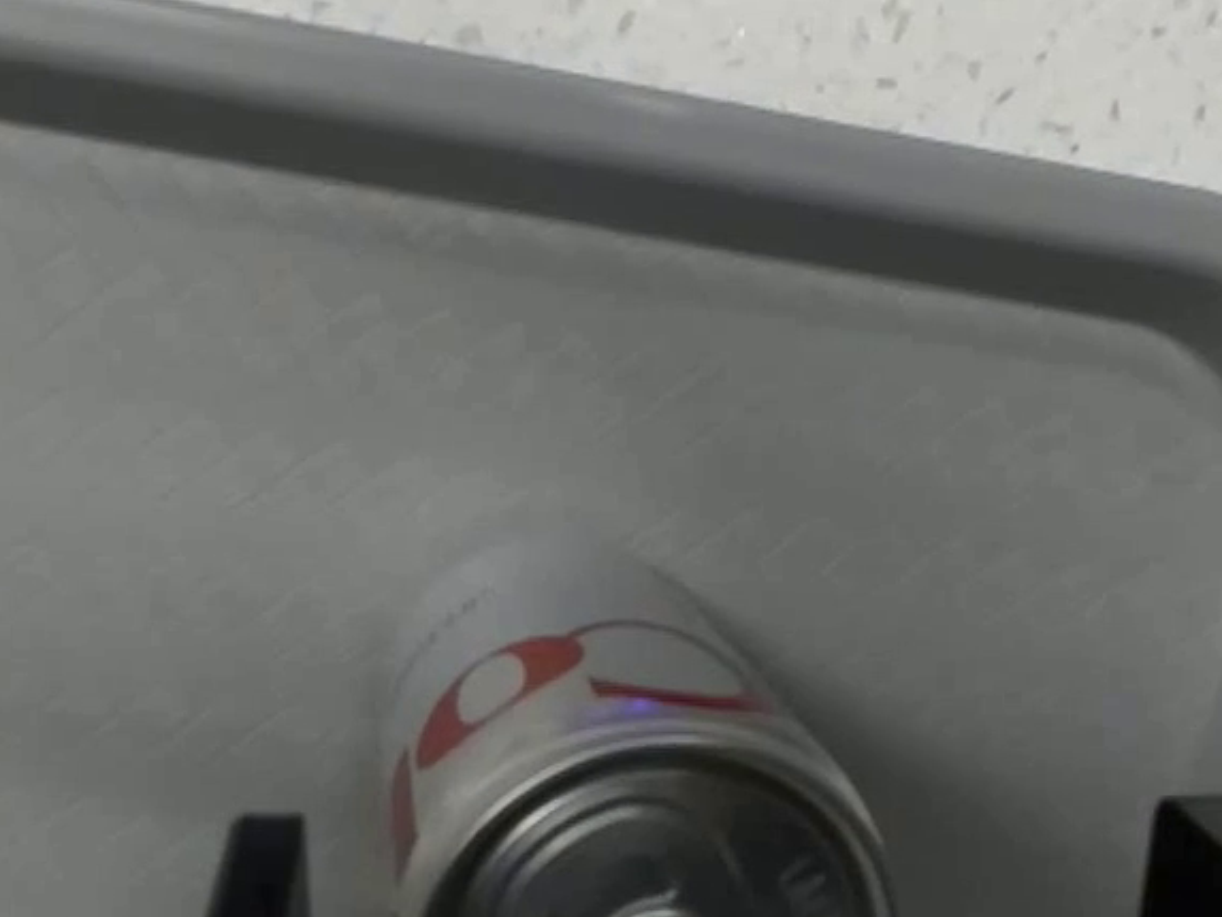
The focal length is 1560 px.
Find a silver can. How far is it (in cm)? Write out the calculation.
Location: (634, 830)
Edge pixels: (399, 899), (870, 821)
Span in pixels = sqrt((870 - 399)^2 + (899 - 821)^2) = 477 px
Physical span ≈ 5.1 cm
Distance from the camera = focal length * physical span / span in pixels = 1560 * 5.1 / 477 = 16.7 cm
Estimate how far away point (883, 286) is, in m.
0.251
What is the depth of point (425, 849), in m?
0.170
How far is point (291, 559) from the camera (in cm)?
25.8
